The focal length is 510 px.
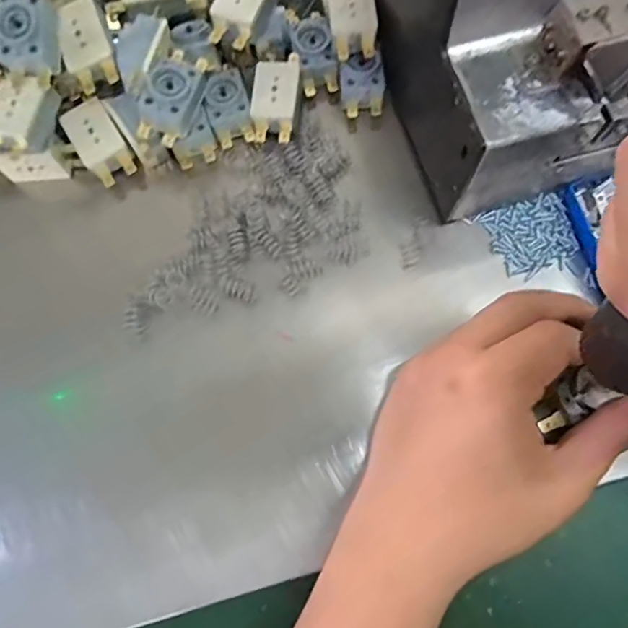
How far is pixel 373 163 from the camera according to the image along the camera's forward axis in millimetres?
328

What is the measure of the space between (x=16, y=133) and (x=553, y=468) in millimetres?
315

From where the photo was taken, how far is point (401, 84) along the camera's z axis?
12.50 inches

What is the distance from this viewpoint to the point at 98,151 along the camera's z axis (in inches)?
12.04

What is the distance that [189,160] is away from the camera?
0.318m

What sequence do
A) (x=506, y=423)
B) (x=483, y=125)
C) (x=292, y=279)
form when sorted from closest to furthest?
(x=506, y=423) → (x=483, y=125) → (x=292, y=279)

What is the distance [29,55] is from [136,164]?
0.075m

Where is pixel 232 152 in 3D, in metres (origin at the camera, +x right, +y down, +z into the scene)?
(-0.051, -0.100, 0.321)

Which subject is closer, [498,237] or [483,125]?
[483,125]

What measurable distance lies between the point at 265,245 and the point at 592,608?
0.286m

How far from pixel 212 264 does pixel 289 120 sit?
9.9cm

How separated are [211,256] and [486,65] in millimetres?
171

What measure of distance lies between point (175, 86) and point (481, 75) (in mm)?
165

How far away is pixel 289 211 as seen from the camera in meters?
0.302

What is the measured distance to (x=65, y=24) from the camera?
0.292m

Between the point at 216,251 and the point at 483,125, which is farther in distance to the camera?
the point at 216,251

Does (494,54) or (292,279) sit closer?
(494,54)

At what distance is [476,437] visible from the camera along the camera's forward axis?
20.2 centimetres

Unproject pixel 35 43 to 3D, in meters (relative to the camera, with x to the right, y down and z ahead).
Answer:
(-0.148, -0.143, 0.273)

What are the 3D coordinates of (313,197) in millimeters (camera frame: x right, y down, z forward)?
(0, -69, 304)

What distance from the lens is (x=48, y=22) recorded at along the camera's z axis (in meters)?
0.278

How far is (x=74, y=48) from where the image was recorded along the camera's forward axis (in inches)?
11.46

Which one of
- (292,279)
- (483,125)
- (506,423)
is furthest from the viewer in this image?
(292,279)
